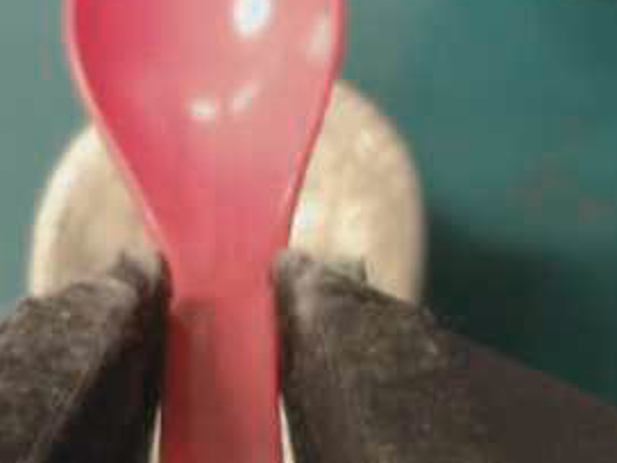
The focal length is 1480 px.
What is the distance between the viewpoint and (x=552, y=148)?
0.265m

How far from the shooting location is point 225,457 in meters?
0.150

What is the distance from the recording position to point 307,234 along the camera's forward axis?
0.779 feet

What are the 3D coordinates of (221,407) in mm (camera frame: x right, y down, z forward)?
(-9, 18, 154)

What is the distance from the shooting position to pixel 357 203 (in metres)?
0.235

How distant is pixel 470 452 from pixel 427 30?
20.1 centimetres

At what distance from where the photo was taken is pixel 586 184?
0.259m

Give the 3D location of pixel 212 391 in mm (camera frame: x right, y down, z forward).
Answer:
(-10, 17, 155)

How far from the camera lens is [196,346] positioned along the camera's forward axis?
0.159 metres

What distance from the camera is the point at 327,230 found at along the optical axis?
0.775ft

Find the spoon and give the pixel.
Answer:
(207,66)

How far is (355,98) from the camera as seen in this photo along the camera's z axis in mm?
240

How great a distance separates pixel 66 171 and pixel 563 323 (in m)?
0.084
